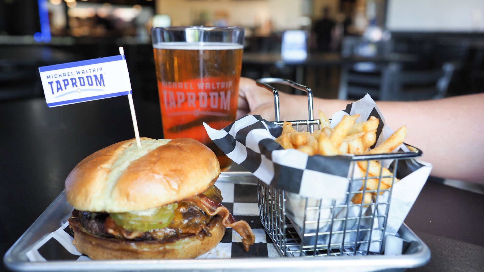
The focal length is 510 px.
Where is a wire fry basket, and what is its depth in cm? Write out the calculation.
Pixel: (327, 214)
Edges: (256, 82), (358, 253)
Span in pixels = √((358 − 256)² + (253 − 82)²) = 199 px
True span ≈ 13.9 cm
Depth = focal length × true span / span in pixels = 510 × 13.9 / 199 = 35.6 cm
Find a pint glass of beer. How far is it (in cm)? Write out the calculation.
Pixel: (198, 79)
Edges: (196, 26), (222, 169)
Span in pixels = √((222 − 196)² + (169 − 26)²) = 145 px
True span ≈ 14.0 cm
Depth = focal length × true span / span in pixels = 510 × 14.0 / 145 = 49.2 cm
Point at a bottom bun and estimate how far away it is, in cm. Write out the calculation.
Pixel: (147, 246)
Edges: (74, 245), (221, 239)
Span in pixels = √((221 − 74)² + (245 − 239)²) = 147 px
True span ≈ 10.2 cm
Depth = focal length × true span / span in pixels = 510 × 10.2 / 147 = 35.4 cm
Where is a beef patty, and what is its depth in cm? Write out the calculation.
Pixel: (175, 228)
Edges: (71, 218), (210, 217)
Span in pixels = √((210 − 71)² + (218 − 217)²) = 139 px
True span ≈ 10.1 cm
Depth = focal length × true span / span in pixels = 510 × 10.1 / 139 = 37.1 cm
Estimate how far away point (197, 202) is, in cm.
38.1
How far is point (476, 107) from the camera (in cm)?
53.0
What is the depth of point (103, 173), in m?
0.363
